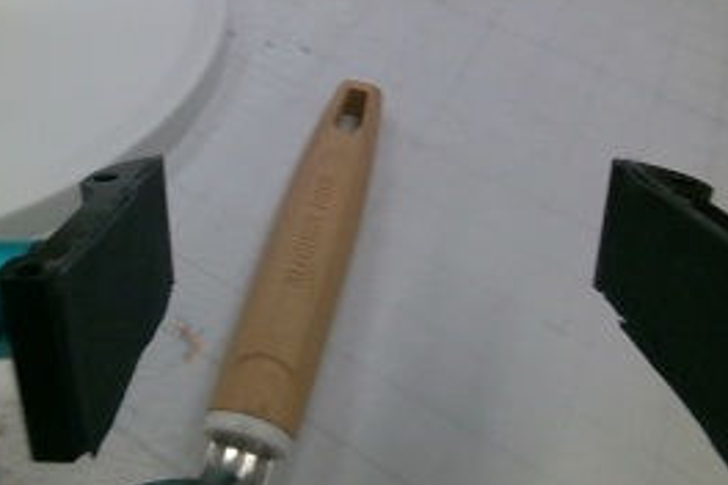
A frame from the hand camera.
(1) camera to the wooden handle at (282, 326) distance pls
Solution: Close to 14.3 cm.
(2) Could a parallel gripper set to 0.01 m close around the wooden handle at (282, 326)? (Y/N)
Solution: N.
